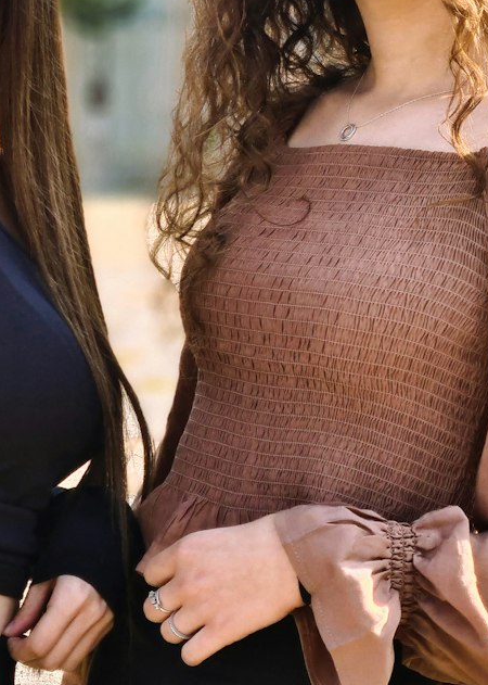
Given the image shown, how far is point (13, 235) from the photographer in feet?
6.90

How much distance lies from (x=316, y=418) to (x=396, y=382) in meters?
0.14

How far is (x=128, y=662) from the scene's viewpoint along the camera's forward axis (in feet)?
6.84

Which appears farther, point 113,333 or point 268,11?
point 113,333

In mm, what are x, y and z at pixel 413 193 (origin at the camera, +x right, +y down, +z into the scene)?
(244, -214, 2067)

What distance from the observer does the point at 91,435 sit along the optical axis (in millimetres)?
2057

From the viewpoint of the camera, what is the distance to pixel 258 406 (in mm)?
2130

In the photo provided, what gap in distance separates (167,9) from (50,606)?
30471 millimetres

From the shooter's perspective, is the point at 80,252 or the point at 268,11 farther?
the point at 268,11

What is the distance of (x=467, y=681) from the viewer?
1.89 m

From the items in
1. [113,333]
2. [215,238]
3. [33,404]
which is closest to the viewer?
[33,404]

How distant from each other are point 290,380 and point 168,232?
471 mm

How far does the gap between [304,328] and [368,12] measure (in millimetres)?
596

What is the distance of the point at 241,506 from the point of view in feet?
6.81

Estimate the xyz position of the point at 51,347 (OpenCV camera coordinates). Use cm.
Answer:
(-26, 1, 194)

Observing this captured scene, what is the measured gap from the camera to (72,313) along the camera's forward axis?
6.77ft

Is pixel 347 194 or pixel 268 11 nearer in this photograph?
pixel 347 194

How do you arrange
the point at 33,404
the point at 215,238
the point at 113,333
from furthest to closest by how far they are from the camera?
the point at 113,333 > the point at 215,238 > the point at 33,404

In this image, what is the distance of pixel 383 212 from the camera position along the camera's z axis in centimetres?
208

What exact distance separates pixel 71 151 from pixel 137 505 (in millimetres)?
579

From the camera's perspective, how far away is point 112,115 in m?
32.4

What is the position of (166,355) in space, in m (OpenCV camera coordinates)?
(-0.53, 0.09, 9.75)

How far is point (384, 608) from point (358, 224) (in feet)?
1.85
